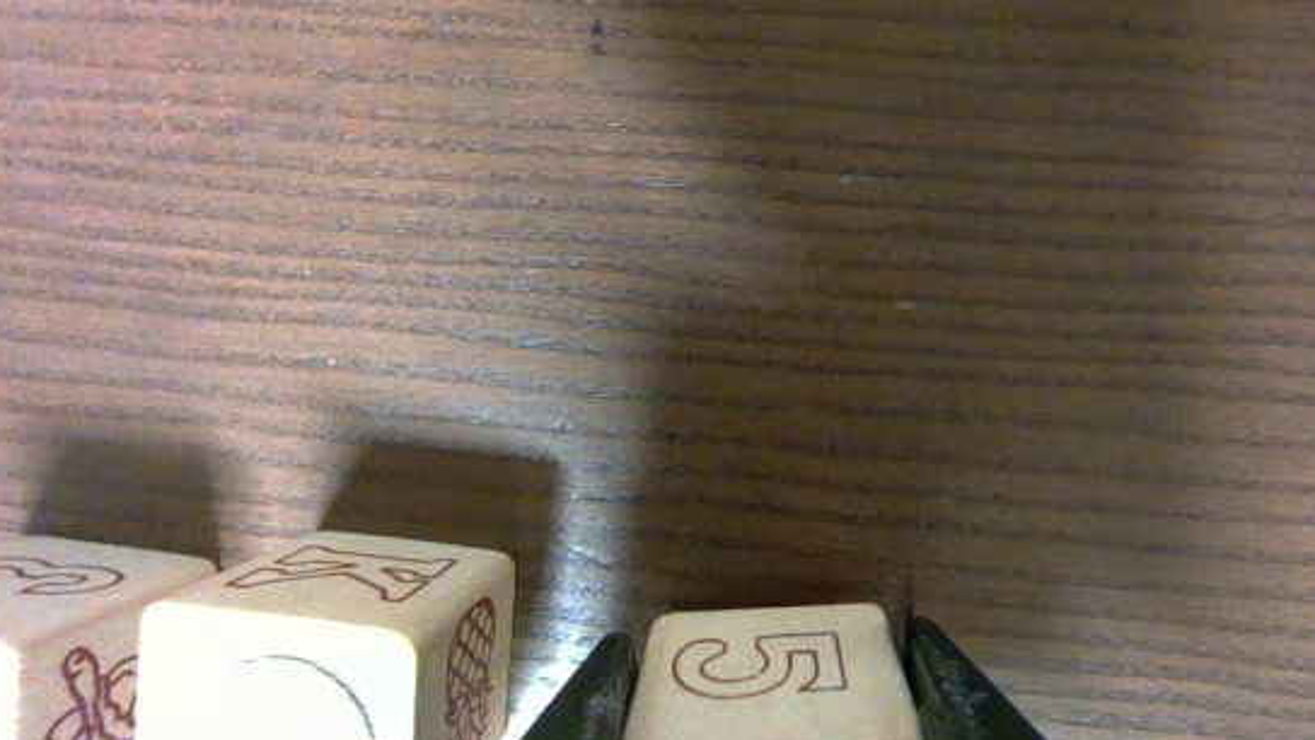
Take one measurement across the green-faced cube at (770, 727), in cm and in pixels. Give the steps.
True size ≈ 2.8 cm
Endpoints: (629, 727), (917, 727)
Apparent size = 917 - 629 = 288 px
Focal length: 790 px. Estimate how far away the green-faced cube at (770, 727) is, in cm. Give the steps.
Distance from the camera = focal length × true size / apparent size = 790 × 2.8 / 288 = 7.7 cm
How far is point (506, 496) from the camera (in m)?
0.108
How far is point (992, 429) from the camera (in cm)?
10.4
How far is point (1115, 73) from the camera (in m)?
0.100
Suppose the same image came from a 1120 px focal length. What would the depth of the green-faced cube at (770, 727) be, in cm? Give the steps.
Distance from the camera = focal length × true size / apparent size = 1120 × 2.8 / 288 = 10.9 cm
